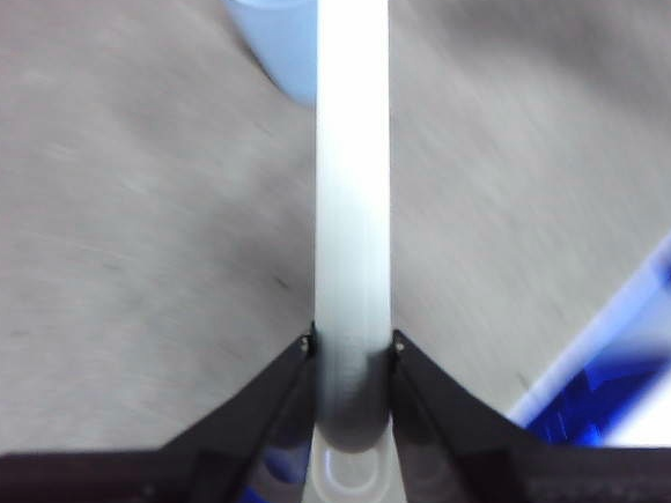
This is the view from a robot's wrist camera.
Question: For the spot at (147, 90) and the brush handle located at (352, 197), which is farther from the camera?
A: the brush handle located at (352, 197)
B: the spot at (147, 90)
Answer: B

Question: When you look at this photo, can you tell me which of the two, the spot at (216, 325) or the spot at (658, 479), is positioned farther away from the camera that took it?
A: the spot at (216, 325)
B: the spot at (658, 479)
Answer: A

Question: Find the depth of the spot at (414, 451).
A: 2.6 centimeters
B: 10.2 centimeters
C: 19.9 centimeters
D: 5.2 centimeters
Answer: B

